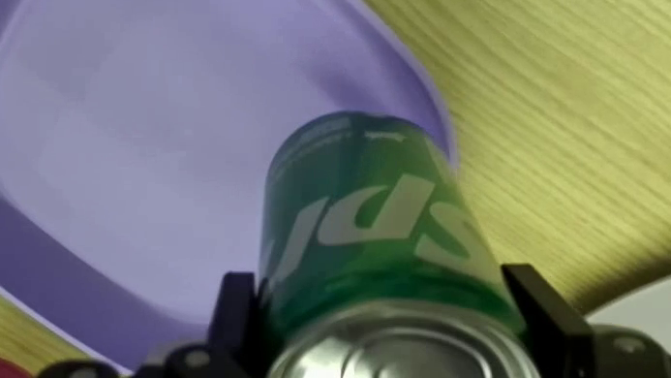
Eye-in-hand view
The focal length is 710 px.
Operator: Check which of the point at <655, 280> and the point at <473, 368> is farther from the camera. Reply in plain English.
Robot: It would be the point at <655, 280>.
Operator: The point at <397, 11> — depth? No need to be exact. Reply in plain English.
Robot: 0.25 m from the camera.
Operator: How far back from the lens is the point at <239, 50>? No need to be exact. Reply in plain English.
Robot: The camera is 0.26 m from the point at <239, 50>.
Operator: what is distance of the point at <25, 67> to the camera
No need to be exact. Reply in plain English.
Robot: I'd say 0.26 m.
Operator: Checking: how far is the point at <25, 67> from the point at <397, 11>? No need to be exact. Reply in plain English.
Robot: I'd say 0.14 m.
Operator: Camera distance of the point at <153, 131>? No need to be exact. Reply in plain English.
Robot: That's 0.27 m.
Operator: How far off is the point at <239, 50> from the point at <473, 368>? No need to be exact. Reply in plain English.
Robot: Just about 0.16 m.
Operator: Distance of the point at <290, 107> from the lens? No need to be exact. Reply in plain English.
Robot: Depth: 0.26 m.
